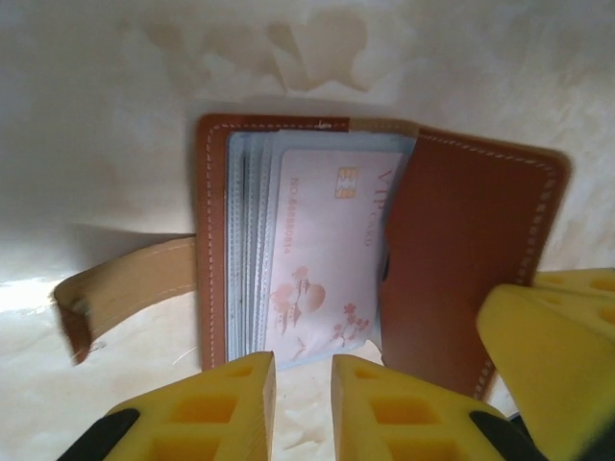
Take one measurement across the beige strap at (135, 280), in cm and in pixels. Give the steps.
Actual span ≈ 4.8 cm
Edges: (63, 327), (194, 243)
Span in pixels = sqrt((194 - 63)^2 + (327 - 243)^2) = 156 px
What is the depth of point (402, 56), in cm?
14.7
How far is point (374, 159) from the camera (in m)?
0.141
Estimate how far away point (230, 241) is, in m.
0.131
